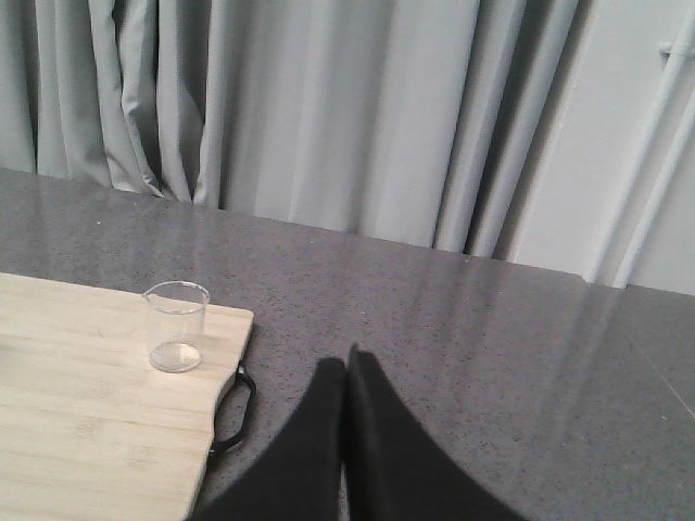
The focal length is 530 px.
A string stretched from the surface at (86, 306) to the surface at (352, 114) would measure 17.6 inches.
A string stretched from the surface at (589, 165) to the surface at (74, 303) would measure 27.0 inches.
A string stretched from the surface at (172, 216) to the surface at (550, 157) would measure 21.9 inches.
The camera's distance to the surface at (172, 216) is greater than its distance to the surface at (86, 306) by 10.7 inches.
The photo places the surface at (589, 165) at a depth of 30.6 inches.
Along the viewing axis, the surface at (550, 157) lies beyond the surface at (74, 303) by 10.8 inches.
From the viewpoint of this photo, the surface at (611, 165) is 30.5 inches away.
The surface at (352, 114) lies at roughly 30.5 inches from the camera.
